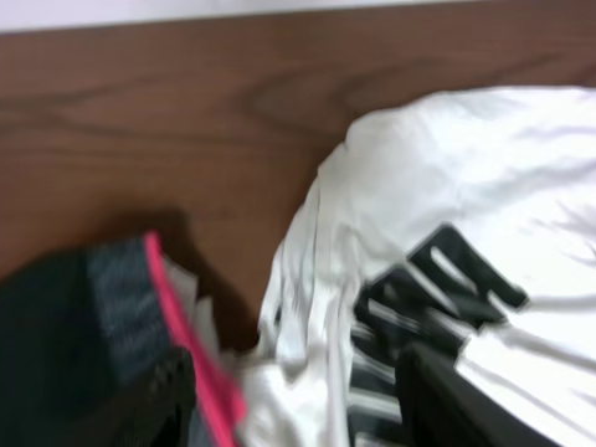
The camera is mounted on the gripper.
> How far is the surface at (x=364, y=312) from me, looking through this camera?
30.8 centimeters
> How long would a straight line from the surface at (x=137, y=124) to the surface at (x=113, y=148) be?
3.0 centimeters
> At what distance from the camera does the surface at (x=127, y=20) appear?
40.4 centimeters
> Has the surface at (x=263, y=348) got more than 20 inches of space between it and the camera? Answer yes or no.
no
